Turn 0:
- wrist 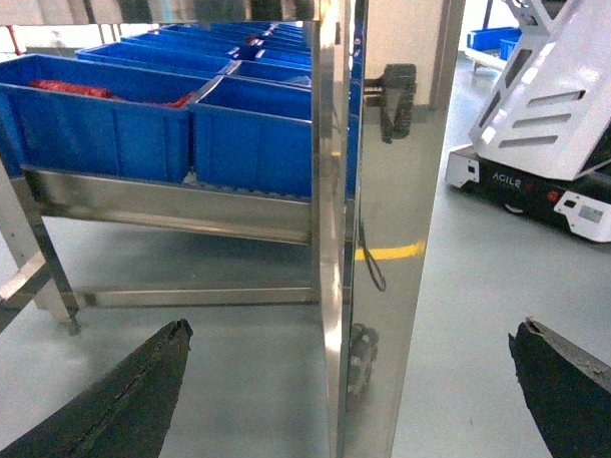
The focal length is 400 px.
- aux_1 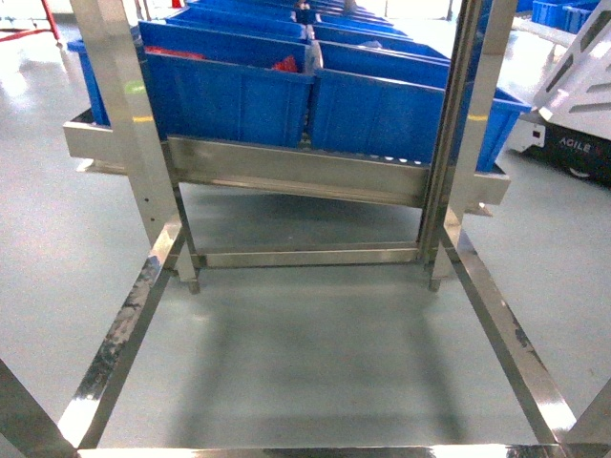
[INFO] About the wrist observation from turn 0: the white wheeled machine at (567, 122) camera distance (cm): 121.1
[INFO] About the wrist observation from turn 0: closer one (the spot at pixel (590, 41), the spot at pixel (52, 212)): spot at pixel (52, 212)
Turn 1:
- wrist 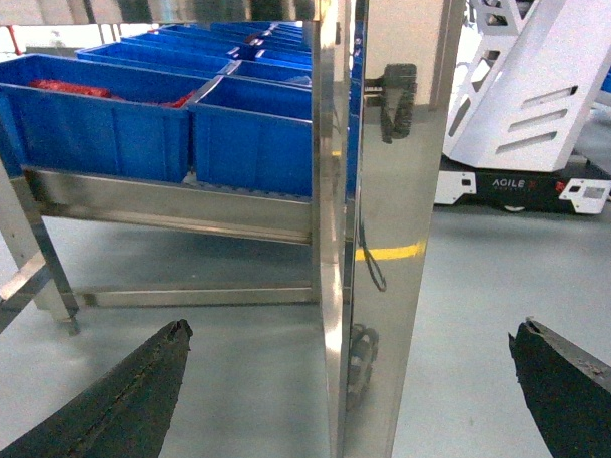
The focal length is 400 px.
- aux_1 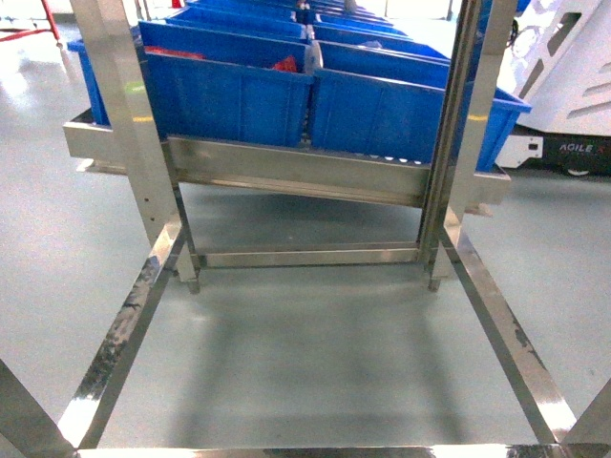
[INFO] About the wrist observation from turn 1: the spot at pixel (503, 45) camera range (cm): 117.0
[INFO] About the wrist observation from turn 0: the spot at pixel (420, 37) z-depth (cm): 15.8
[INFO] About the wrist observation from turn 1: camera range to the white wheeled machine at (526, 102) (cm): 118.9
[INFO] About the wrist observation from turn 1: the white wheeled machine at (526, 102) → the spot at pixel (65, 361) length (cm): 137.0
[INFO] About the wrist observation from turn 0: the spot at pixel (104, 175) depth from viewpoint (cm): 85.2
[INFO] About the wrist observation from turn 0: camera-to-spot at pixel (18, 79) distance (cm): 97.3
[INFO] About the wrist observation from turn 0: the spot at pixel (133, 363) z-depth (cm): 8.3
